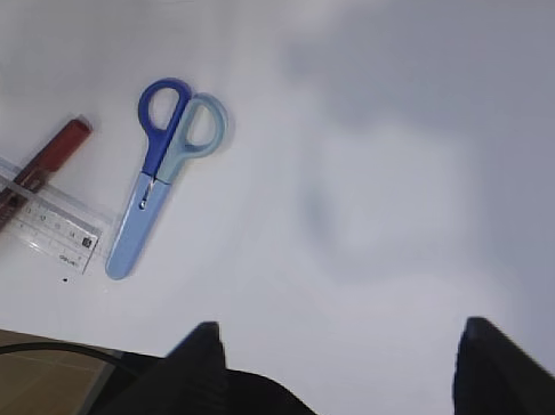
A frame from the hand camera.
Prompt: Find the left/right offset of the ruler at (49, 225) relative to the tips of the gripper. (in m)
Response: left 0.170 m

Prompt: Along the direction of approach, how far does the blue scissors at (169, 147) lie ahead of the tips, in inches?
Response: 8.2 in

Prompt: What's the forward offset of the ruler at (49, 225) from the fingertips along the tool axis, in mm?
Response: 215 mm

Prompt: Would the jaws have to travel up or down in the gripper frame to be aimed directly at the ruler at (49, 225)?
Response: down

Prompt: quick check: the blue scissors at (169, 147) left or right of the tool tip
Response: left

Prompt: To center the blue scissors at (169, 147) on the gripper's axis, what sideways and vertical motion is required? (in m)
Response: left 0.091 m; down 0.022 m

